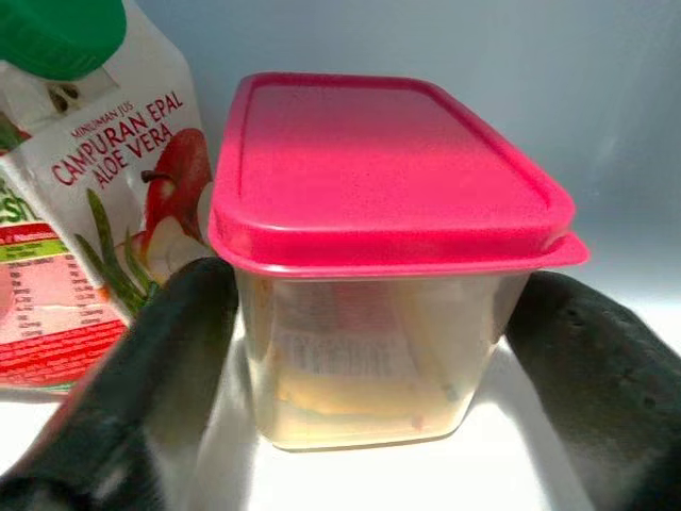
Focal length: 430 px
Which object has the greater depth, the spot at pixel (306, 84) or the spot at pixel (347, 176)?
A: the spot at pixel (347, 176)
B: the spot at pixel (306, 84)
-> B
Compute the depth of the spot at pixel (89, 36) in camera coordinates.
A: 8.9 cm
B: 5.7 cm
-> A
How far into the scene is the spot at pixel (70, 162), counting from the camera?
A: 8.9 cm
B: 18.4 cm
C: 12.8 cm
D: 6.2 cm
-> A
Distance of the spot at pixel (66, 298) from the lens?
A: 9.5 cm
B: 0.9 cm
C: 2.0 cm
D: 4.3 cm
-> A
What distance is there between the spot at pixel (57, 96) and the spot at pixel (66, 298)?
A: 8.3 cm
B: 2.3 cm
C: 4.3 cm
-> C
